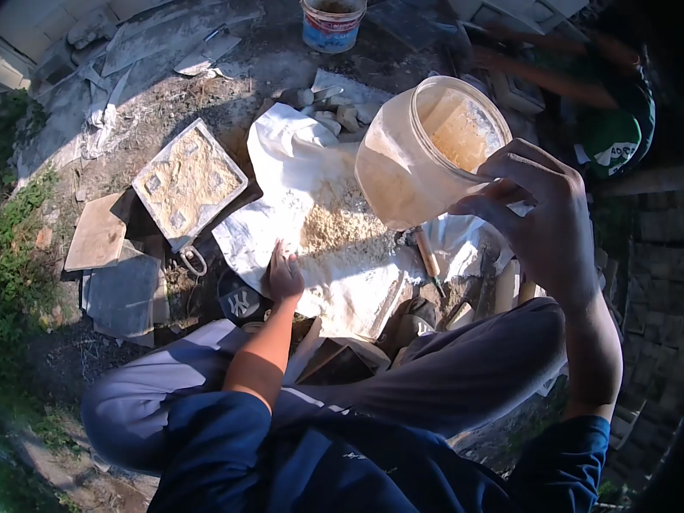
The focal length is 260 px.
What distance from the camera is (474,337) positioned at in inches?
16.70

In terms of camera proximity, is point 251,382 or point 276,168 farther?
point 276,168

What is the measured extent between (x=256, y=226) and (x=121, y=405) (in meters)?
0.443

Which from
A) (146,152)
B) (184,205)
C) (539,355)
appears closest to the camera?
(539,355)

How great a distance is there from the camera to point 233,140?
0.644 meters

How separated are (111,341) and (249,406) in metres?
0.685

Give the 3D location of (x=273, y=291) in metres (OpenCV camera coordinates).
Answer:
(-0.163, 0.083, 0.616)

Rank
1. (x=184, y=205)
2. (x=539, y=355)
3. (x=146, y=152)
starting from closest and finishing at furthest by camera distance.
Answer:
(x=539, y=355) < (x=184, y=205) < (x=146, y=152)

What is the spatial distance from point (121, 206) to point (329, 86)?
2.340ft

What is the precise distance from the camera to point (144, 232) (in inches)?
24.26

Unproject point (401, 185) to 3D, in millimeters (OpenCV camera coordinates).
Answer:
(56, -65, 236)

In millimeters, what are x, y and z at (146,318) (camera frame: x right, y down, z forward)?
(-511, 163, 543)

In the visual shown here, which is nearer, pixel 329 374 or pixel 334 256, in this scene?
pixel 329 374

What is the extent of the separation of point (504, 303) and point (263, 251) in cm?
73.7

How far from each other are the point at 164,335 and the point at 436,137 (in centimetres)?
76.9

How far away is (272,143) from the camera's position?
58.1cm

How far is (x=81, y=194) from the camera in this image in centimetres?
55.2

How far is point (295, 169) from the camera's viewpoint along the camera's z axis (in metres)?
0.650

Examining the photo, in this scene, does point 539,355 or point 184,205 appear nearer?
point 539,355

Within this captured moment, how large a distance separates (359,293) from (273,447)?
45.8 cm

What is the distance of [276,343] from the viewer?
44.0 centimetres

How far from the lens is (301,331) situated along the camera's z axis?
25.35 inches

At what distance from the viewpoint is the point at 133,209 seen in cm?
57.4
